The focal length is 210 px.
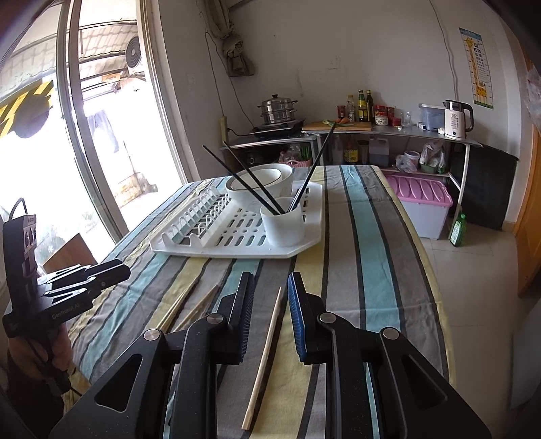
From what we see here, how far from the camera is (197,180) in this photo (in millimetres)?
1395

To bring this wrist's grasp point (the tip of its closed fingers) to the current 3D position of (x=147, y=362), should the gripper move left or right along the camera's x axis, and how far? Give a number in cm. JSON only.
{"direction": "left", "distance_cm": 4.1}

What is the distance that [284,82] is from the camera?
142.7 cm

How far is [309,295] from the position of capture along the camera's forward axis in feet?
0.330

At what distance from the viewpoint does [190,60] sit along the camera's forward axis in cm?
103.3

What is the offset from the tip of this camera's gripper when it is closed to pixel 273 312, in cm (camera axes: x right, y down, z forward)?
(0.4, 7.5, 12.5)

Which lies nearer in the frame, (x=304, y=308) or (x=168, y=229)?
(x=304, y=308)

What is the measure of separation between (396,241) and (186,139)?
133.7 centimetres

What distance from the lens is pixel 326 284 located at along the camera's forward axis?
0.274 metres

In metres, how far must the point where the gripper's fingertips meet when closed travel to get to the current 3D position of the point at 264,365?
0.133

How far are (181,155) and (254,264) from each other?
1.244 meters

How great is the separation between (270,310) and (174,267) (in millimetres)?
216

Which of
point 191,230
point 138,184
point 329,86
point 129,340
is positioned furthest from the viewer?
point 138,184

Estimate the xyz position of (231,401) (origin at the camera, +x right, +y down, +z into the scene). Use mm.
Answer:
(-39, 184, 158)

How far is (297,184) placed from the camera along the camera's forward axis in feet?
1.772

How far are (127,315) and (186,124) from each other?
1263 millimetres

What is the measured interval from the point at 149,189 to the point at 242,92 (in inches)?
103.92

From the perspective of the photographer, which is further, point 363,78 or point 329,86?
point 329,86

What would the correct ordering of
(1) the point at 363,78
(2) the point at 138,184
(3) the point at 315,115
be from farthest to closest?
(2) the point at 138,184
(3) the point at 315,115
(1) the point at 363,78

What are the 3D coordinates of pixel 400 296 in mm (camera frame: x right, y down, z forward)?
(174, 92, 224)

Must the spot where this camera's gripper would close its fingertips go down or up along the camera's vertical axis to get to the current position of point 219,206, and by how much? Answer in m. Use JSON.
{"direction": "up", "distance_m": 0.089}

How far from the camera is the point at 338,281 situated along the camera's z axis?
0.275m

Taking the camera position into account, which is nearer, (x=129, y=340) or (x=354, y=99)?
(x=129, y=340)

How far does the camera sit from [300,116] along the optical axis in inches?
60.80

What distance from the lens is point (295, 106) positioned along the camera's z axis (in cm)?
151.2

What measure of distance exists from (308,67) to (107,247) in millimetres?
1929

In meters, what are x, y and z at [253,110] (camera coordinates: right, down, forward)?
(-0.143, -1.051, 1.670)
